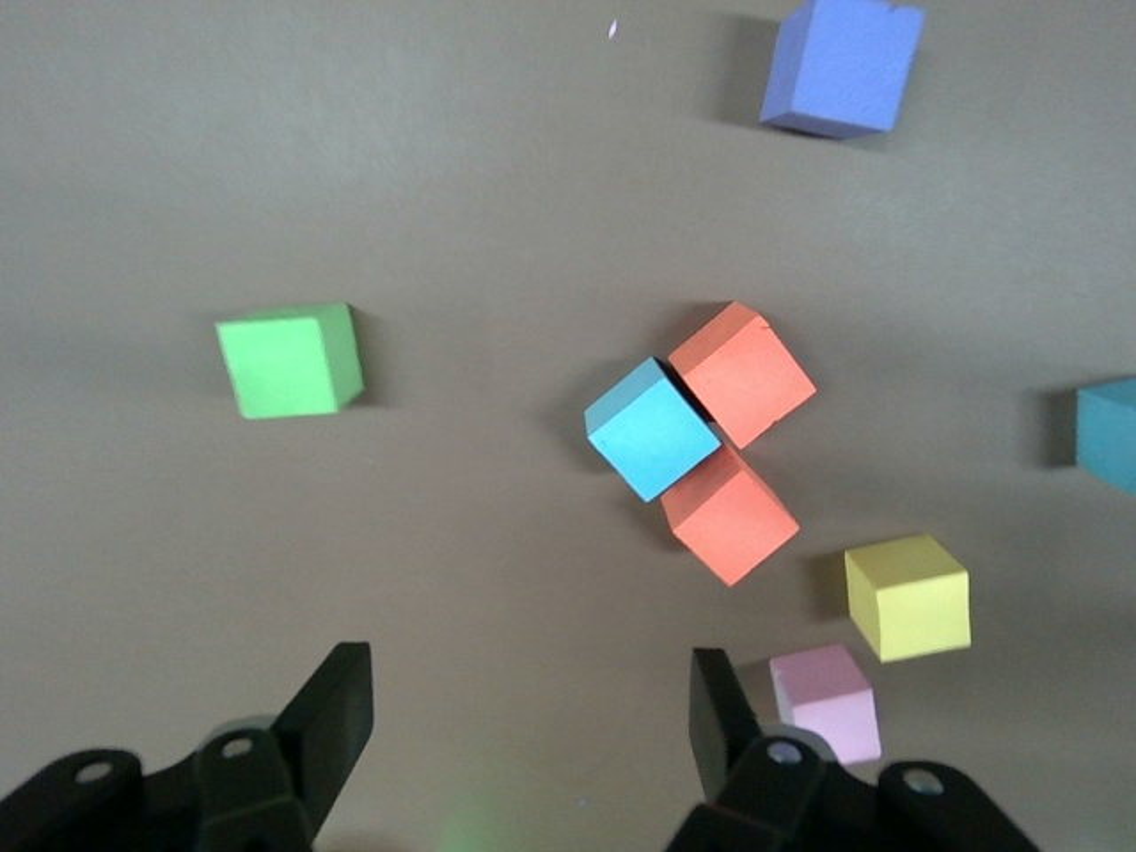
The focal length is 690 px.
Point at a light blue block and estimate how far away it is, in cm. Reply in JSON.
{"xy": [641, 425], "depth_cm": 43.2}
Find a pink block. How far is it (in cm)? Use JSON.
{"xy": [826, 700], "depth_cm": 50.1}
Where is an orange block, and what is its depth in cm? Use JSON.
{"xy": [735, 364], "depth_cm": 42.1}
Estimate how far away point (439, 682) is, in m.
0.559
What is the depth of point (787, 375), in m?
0.425
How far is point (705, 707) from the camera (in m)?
0.136
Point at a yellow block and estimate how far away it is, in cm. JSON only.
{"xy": [909, 590], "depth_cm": 47.2}
